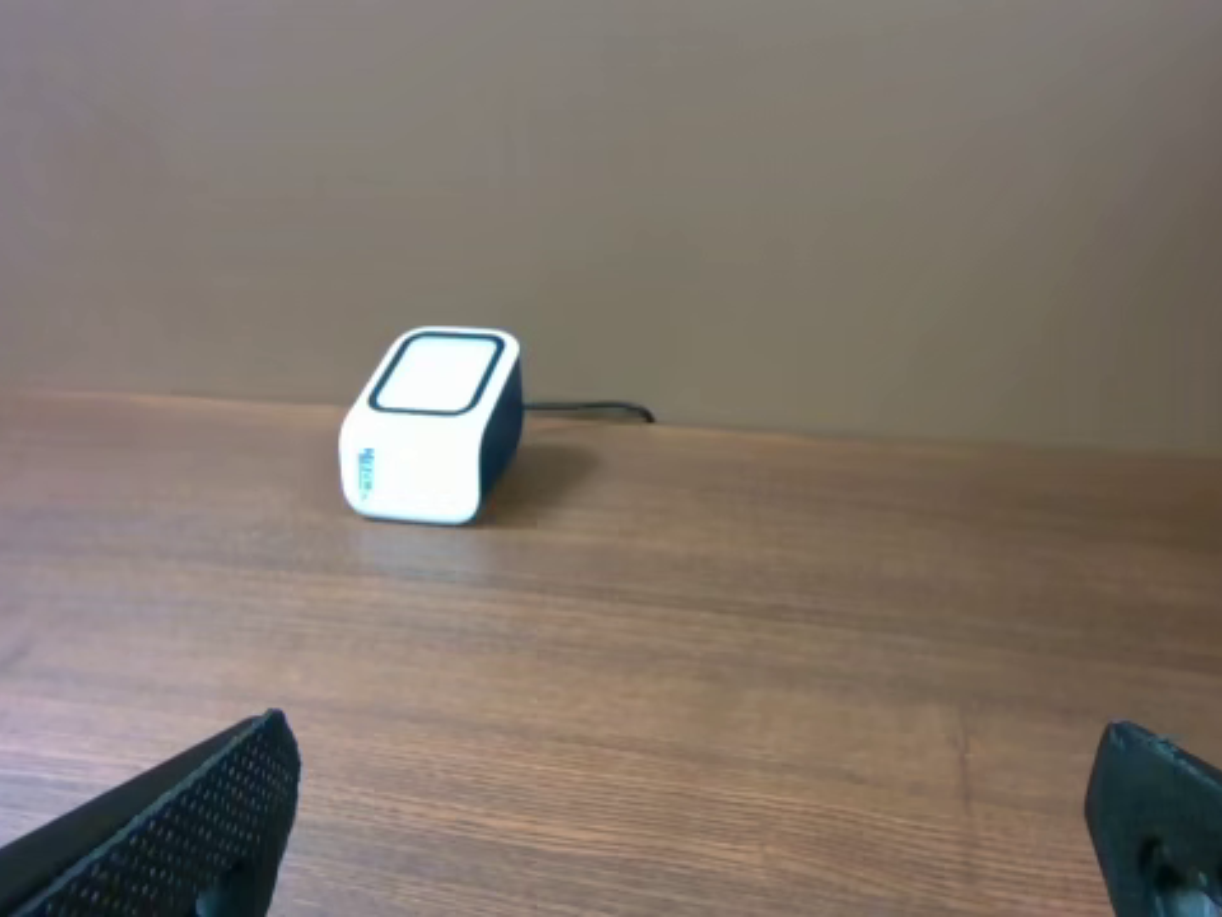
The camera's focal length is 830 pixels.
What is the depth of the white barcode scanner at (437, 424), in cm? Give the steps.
Physical size ≈ 10.8 cm
Opposite edges: (346, 418), (521, 430)
Apparent size = √((521 - 346)² + (430 - 418)²) = 175 px
Depth = focal length · physical size / apparent size = 830 · 10.8 / 175 = 51.2 cm
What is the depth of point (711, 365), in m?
0.616
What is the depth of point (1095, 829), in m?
0.094
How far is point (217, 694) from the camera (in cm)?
36.9
